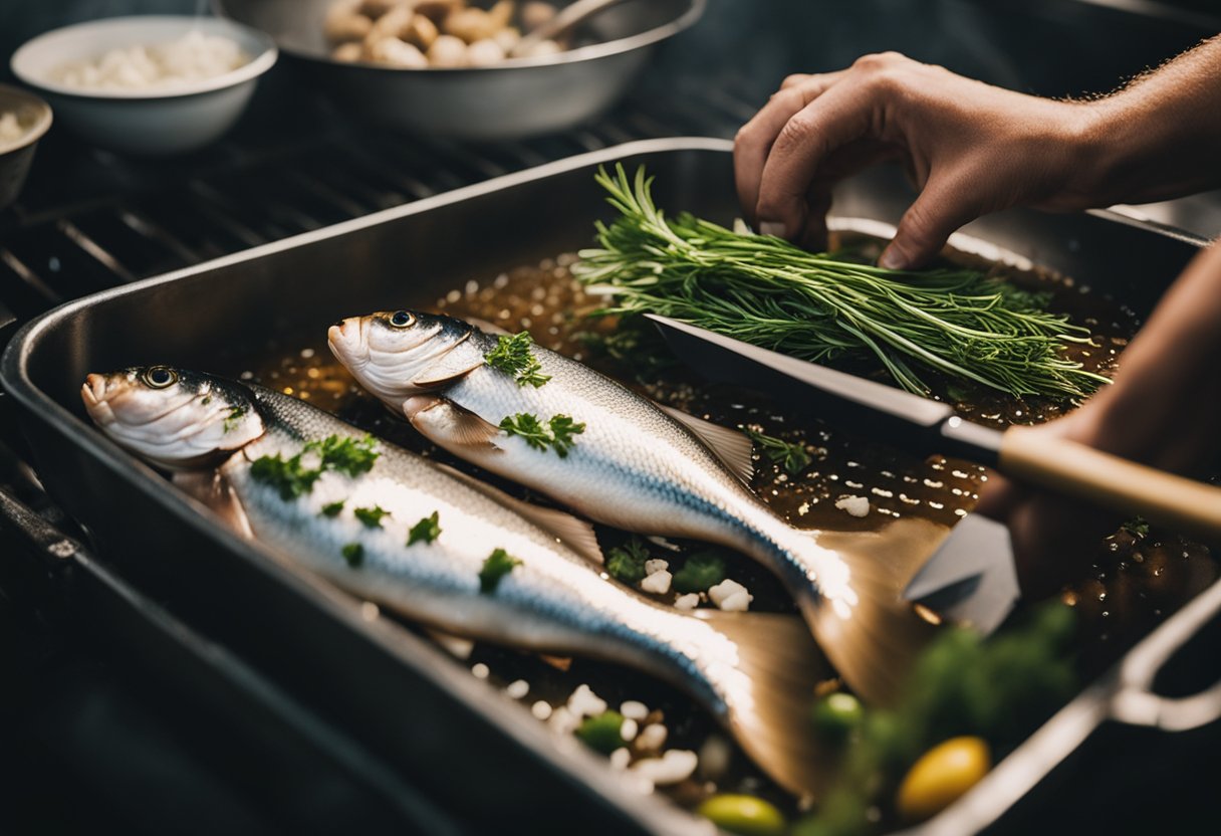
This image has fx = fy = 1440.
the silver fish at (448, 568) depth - 495 mm
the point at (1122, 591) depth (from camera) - 522 mm
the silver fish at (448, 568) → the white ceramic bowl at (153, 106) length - 326 mm
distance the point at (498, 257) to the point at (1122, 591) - 331 mm
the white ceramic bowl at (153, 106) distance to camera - 692 mm
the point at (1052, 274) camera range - 707 mm
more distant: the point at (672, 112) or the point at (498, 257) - the point at (672, 112)
